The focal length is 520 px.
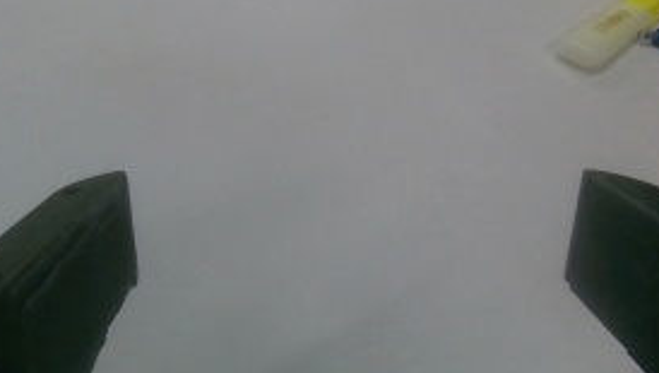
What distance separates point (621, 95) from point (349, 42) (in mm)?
145

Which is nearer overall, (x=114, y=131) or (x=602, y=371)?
(x=602, y=371)

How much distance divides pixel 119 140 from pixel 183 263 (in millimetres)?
66

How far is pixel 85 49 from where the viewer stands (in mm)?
244

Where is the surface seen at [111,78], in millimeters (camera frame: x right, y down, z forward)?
(-100, -49, 232)

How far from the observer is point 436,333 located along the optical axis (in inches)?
6.54

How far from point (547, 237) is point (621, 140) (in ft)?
0.274

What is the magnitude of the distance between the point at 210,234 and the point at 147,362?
0.048 m

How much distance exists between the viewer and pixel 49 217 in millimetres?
73

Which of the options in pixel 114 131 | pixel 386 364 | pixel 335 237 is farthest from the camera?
pixel 114 131

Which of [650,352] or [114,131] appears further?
[114,131]

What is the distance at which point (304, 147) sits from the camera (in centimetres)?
21.6

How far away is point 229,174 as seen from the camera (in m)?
0.200

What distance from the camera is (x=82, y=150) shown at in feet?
0.651

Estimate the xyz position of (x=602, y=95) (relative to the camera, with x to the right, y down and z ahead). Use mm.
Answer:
(142, -48, 277)

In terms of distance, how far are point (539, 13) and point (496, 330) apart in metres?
0.241

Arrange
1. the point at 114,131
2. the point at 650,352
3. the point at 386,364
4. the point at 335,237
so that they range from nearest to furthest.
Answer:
the point at 650,352, the point at 386,364, the point at 335,237, the point at 114,131

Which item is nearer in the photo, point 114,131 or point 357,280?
point 357,280

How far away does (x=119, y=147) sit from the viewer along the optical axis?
202 millimetres

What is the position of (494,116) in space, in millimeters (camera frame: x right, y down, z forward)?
(78, -33, 250)

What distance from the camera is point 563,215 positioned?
0.210 meters

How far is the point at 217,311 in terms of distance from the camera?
0.526 feet

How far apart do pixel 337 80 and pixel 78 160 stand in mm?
123
